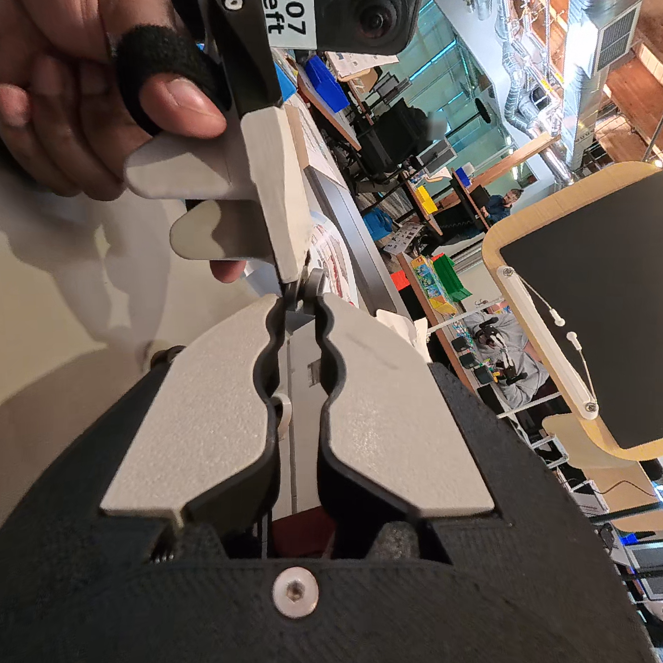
[request] Which of pixel (x=146, y=79) and pixel (x=357, y=375) is at the front, depth-wise?
[reply] Pixel (x=357, y=375)
[request] Which is more close to camera, pixel (x=380, y=581) or pixel (x=155, y=324)?
[reply] Pixel (x=380, y=581)
[request] I want to know how far pixel (x=434, y=323) is from the camera. No need to be exact.
[reply] 172 centimeters
[request] Depth check: is pixel (x=471, y=328) in front of pixel (x=348, y=496) from the camera's point of view? Answer yes or no.
[reply] No
[request] In three-dimensional space, how far apart are pixel (x=357, y=375) and pixel (x=380, y=581)? No need to be exact.
[reply] 5 centimeters
